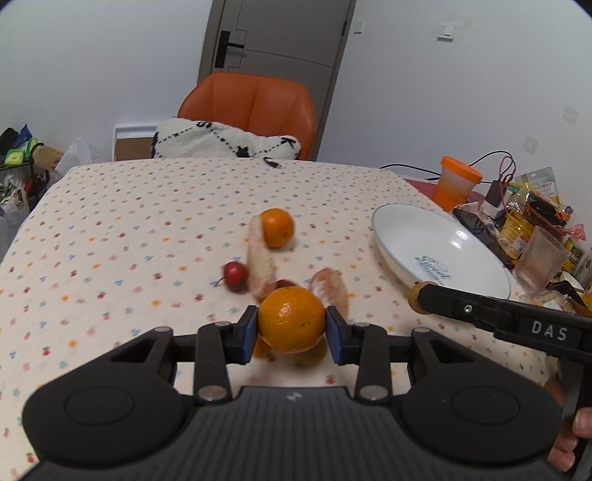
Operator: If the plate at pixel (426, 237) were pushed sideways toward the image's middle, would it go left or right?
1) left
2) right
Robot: 1
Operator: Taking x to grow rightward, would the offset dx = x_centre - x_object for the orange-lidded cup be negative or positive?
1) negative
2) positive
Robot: 1
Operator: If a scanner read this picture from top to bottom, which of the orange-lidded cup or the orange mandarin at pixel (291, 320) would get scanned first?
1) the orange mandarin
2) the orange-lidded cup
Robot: 2
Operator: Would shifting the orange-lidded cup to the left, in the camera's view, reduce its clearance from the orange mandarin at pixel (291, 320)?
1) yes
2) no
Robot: 1
